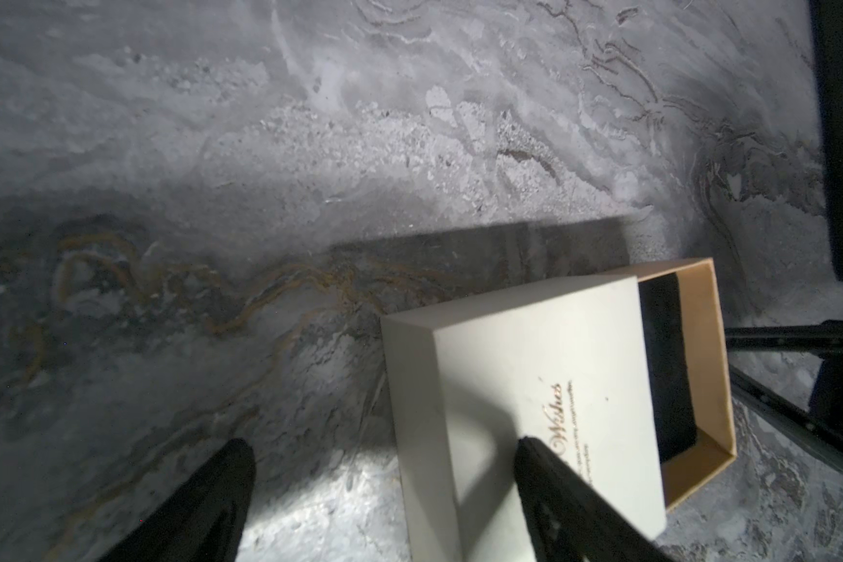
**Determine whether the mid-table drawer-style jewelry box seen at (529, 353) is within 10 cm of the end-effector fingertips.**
yes

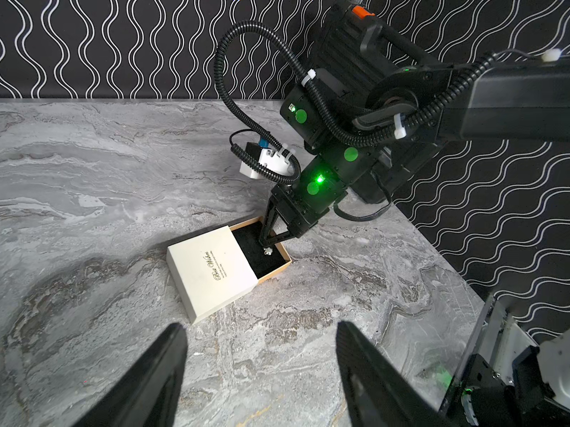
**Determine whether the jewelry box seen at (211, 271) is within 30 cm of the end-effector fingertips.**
yes

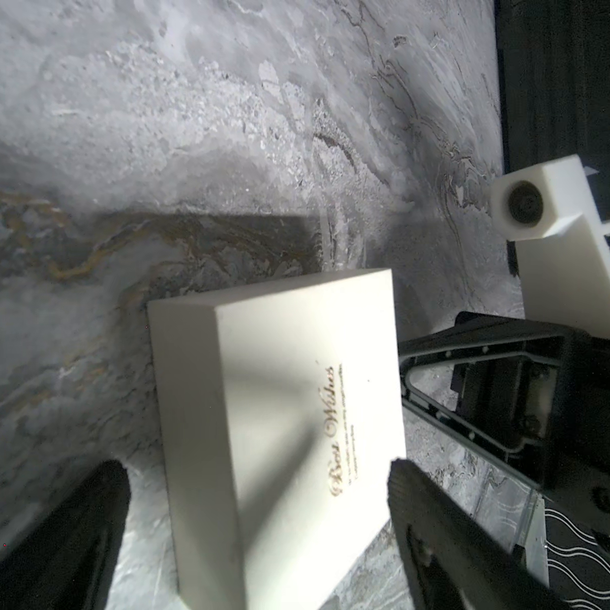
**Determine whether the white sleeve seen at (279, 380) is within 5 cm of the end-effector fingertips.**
yes

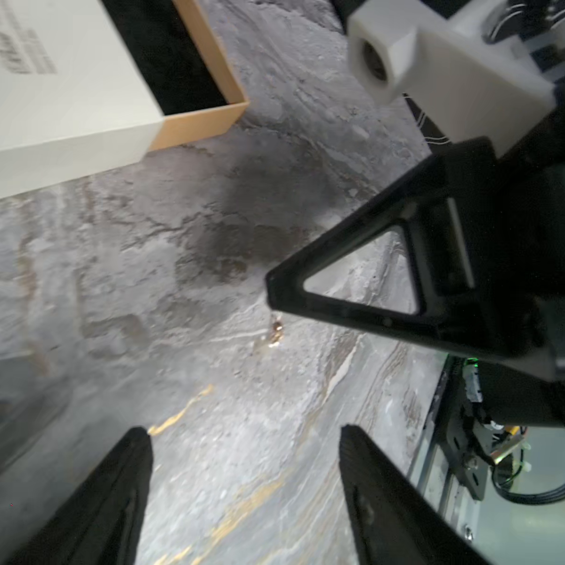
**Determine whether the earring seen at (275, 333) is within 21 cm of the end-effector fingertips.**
yes

